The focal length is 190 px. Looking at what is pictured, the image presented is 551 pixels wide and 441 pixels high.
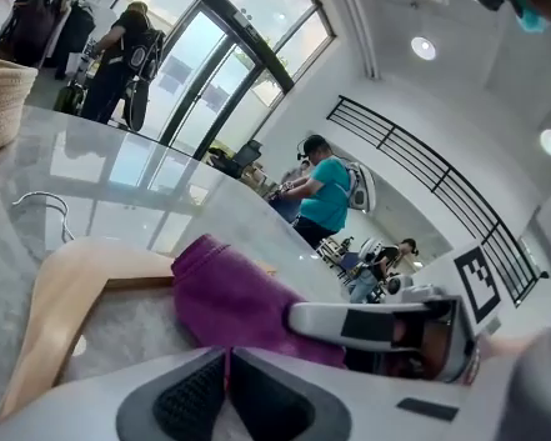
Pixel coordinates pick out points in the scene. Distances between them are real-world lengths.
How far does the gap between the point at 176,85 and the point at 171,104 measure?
0.32 m

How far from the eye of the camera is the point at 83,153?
0.19m

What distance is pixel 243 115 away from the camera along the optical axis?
371.6 cm

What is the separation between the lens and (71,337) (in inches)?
1.90

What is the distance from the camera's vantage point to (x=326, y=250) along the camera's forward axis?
4719 millimetres

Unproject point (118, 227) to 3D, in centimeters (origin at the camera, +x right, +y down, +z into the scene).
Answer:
(-15.1, 0.2, 14.3)

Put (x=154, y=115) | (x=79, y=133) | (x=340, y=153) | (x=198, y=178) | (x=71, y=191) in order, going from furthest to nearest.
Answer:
(x=340, y=153)
(x=154, y=115)
(x=198, y=178)
(x=79, y=133)
(x=71, y=191)

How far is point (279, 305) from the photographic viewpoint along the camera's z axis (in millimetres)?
140

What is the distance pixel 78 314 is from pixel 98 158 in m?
0.27

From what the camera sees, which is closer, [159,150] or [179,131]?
[159,150]

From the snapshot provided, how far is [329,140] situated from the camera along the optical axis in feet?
15.44

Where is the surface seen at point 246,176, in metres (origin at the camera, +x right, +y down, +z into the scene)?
(-0.557, -0.894, 3.825)

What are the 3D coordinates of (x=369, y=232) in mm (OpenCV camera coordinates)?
(2459, 270, 4970)

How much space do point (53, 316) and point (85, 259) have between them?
2.01 inches

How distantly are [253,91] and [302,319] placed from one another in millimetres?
4321

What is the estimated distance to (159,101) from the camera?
8.072ft

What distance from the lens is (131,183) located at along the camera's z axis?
0.740ft

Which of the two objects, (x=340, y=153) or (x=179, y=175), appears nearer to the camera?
(x=179, y=175)

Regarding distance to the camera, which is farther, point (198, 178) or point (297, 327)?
point (198, 178)

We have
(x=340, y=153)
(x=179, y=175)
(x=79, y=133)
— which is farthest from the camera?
(x=340, y=153)

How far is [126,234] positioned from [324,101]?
547.1 cm

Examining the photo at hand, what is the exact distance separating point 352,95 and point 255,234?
228.12 inches

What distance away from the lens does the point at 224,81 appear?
9.918 ft
